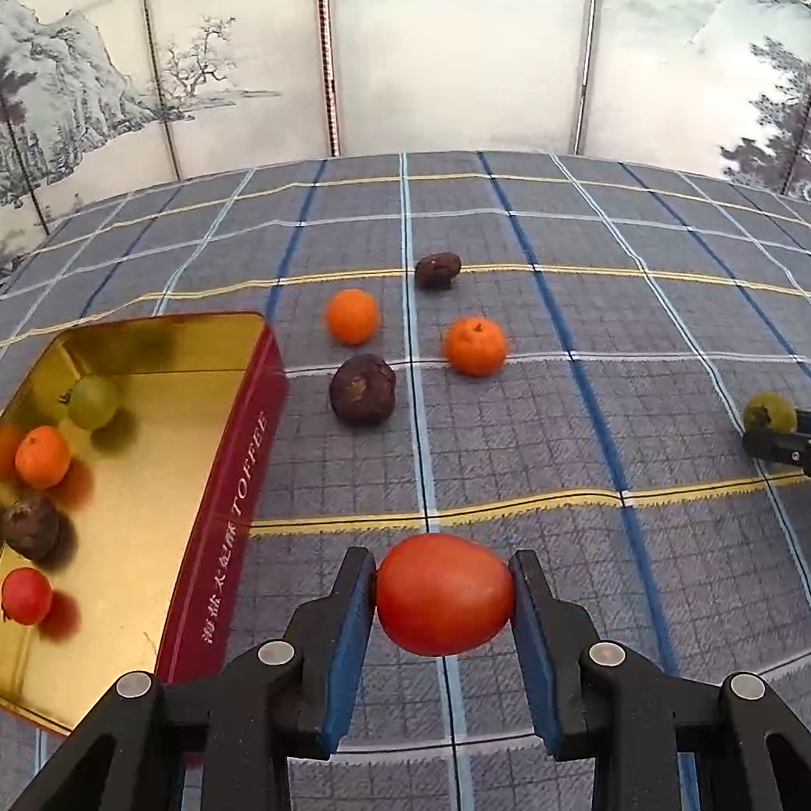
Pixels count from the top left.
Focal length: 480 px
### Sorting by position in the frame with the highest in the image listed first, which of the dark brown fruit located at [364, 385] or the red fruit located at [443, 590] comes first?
the dark brown fruit

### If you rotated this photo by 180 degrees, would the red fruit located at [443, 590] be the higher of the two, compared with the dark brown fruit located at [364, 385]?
yes

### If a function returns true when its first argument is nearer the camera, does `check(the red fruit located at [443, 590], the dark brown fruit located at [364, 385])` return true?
yes

